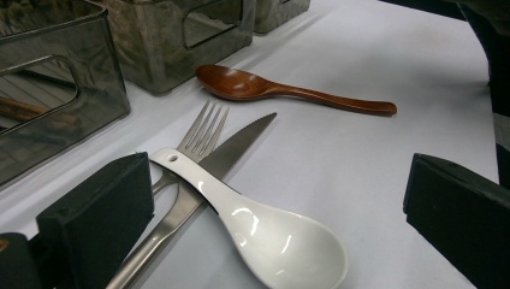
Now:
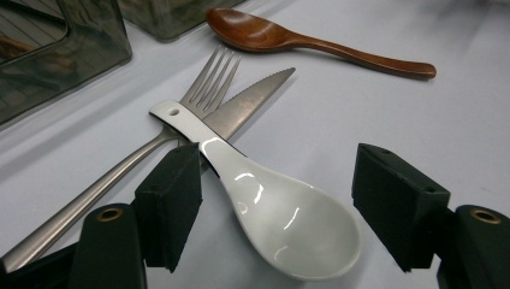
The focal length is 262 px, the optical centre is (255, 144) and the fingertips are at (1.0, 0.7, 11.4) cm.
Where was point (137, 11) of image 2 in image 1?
[134, 71]
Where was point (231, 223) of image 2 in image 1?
[232, 256]
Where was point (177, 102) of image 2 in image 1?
[174, 149]
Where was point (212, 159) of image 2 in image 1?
[210, 198]
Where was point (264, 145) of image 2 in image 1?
[255, 182]
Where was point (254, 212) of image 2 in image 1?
[252, 243]
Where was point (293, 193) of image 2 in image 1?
[285, 223]
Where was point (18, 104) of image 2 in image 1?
[26, 159]
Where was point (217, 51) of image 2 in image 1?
[208, 102]
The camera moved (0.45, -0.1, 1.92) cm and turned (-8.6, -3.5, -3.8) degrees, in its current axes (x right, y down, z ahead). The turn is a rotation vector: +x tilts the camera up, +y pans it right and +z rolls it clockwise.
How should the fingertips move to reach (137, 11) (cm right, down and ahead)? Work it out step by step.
Same point in image 1: (134, 71)
Lens distortion: small
Without the rotation = (134, 71) rotated by (8.6, 3.5, 3.8) degrees = (153, 21)
Parallax in x = 153 - 137 = 16 px
Pixels from centre = 153 - 255 = -102 px
Depth = (focal length * move right - pixels from centre * move ahead) / parallax = (262 * 0.45 - (-102) * 1.92) / 16 = (117.9 - (-195.84)) / 16 = 313.74 / 16 = 19.6 cm
Right of the camera ≈ -8.9 cm
Down from the camera ≈ -10.1 cm
Offset = (right, down, depth) - fingertips = (-8.9, -10.1, 19.6) - (1.0, 0.7, 11.4) = (-9.9, -10.8, 8.2) cm
Between the fingers? no
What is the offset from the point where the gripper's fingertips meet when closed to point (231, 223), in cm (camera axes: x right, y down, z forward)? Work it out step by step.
Same point in image 1: (232, 256)
Lens distortion: small
Without the rotation = (232, 256) rotated by (8.6, 3.5, 3.8) degrees = (243, 211)
Parallax in x = 243 - 231 = 12 px
Pixels from centre = 243 - 255 = -12 px
Depth = (focal length * move right - pixels from centre * move ahead) / parallax = (262 * 0.45 - (-12) * 1.92) / 12 = (117.9 - (-23.04)) / 12 = 140.94 / 12 = 11.7 cm
Right of the camera = (x - centre x) * depth / focal length = (231 - 255) * 11.7 / 262 = -1.1 cm
Down from the camera = (y - centre y) * depth / focal length = (223 - 144) * 11.7 / 262 = 3.5 cm
Offset = (right, down, depth) - fingertips = (-1.1, 3.5, 11.7) - (1.0, 0.7, 11.4) = (-2.1, 2.8, 0.3) cm
Between the fingers? no
